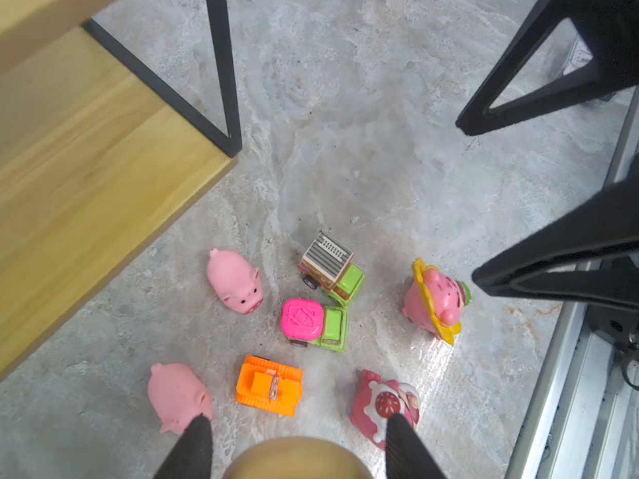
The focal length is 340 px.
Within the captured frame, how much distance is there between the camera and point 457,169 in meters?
0.333

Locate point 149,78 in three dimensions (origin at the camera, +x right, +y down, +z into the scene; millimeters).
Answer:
(-154, -135, 296)

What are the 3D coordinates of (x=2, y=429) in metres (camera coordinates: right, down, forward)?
(-0.208, 0.116, 0.209)

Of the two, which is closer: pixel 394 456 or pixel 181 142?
pixel 394 456

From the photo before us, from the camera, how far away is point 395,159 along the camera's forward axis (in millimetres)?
326

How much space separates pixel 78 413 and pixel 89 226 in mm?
123

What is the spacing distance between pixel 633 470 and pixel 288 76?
410mm

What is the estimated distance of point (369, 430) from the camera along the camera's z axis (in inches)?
8.53

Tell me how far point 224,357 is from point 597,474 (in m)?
0.283

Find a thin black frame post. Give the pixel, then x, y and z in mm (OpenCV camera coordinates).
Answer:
(222, 46), at (-55, -101, 188)

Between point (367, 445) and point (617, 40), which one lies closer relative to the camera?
point (617, 40)

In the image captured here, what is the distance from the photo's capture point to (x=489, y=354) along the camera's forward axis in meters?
0.280

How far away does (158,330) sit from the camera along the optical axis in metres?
0.244

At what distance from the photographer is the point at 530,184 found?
341 mm

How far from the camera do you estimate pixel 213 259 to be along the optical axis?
0.245 meters

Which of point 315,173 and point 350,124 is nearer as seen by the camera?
point 315,173

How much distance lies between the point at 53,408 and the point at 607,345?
16.66 inches

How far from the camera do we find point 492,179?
1.101ft
